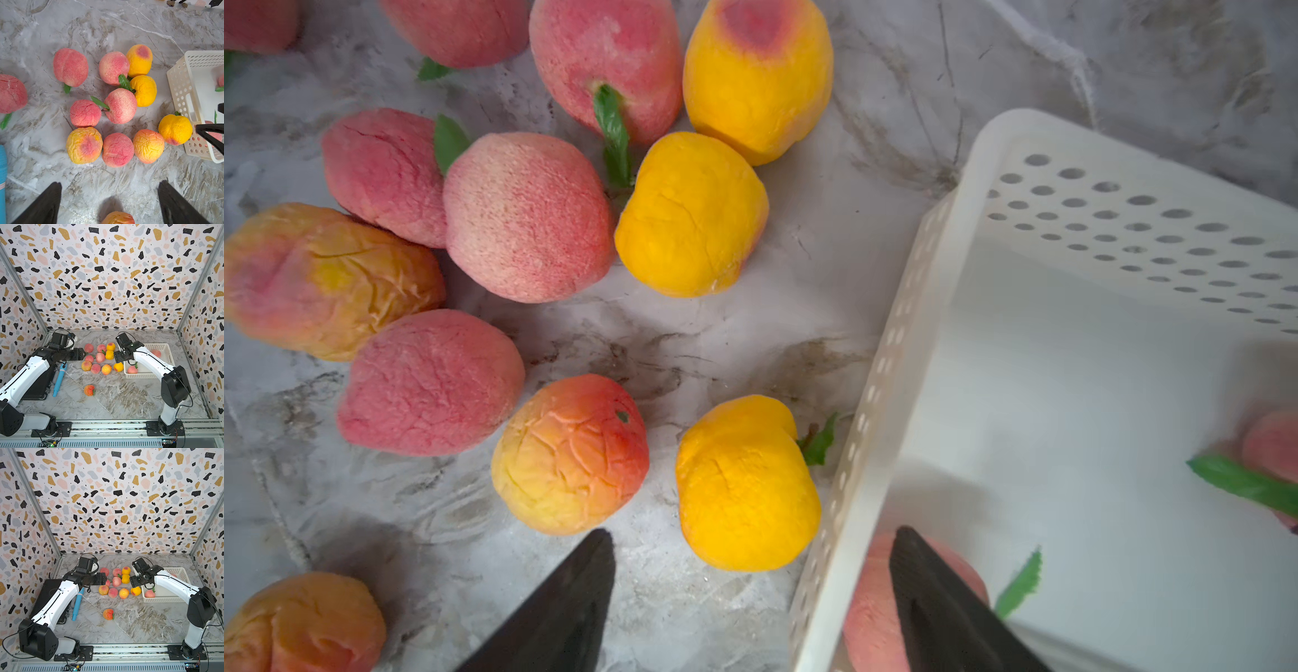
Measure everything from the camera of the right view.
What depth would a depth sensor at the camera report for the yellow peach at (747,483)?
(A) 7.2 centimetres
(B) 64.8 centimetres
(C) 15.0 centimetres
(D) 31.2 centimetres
C

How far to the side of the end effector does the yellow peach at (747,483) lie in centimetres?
0.3 centimetres to the left

